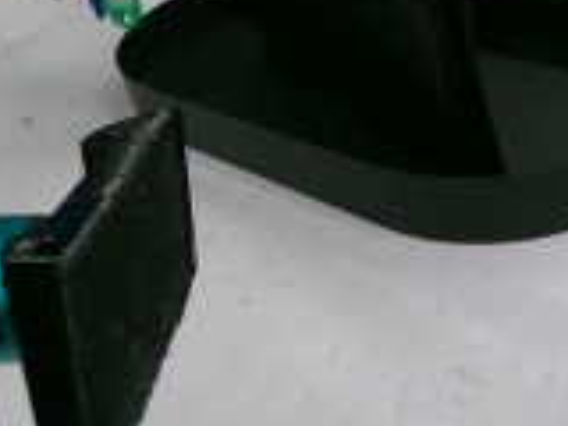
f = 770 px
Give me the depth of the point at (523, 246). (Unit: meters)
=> 0.267 m
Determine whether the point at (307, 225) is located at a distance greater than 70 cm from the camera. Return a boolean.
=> False
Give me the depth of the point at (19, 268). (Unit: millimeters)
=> 76 mm
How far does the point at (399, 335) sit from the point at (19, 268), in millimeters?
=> 187 mm
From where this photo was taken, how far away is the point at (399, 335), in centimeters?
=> 24.9 cm
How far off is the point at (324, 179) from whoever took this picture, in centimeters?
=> 30.2 cm
